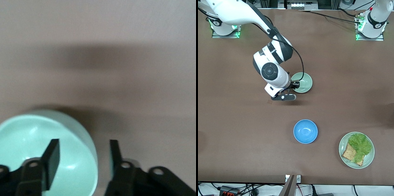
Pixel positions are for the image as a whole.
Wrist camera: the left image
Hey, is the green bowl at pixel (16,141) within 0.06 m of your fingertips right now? No.
